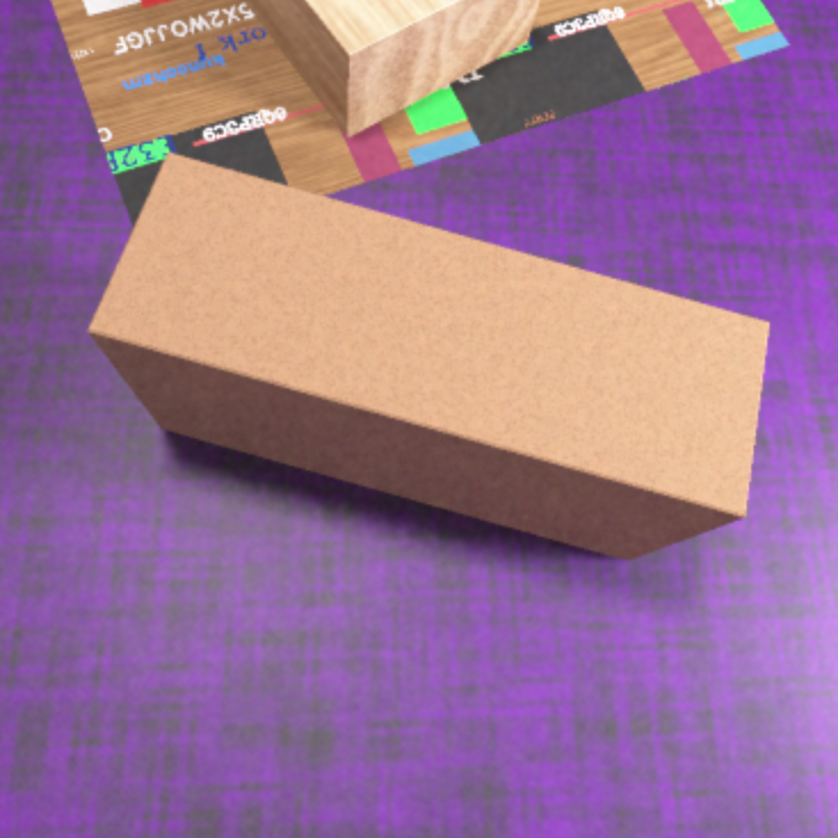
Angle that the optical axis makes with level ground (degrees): 73°
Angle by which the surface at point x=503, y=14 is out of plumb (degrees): 0°
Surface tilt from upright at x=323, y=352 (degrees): 90°
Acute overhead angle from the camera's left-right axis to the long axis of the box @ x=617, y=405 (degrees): 15°
